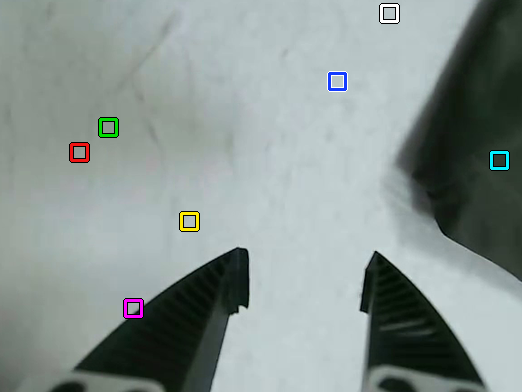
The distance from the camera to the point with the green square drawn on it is 19.2 cm.
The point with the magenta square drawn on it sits 19.2 cm from the camera.
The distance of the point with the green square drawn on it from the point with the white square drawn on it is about 15.6 cm.
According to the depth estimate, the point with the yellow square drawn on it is 19.7 cm from the camera.
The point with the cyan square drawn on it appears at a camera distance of 19.7 cm.
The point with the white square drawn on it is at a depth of 21.8 cm.
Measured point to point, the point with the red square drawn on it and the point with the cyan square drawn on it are 20.0 cm apart.
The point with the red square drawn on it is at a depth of 19.0 cm.
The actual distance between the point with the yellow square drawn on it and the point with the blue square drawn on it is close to 10.4 cm.
